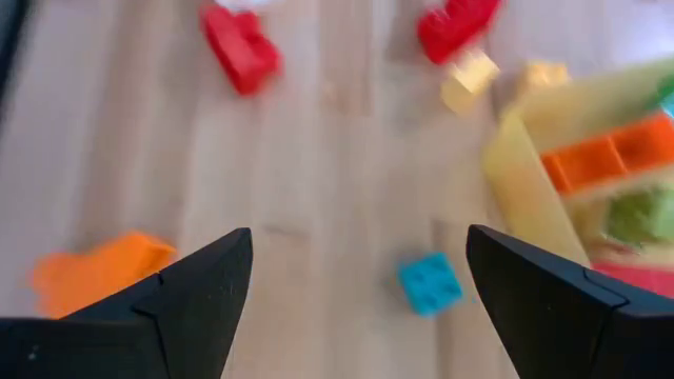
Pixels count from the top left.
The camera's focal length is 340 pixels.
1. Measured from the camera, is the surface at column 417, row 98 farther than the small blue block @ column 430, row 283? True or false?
true
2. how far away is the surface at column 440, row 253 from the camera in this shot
225 millimetres
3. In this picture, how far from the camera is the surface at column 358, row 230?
246 millimetres
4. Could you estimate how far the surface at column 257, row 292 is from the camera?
232 millimetres
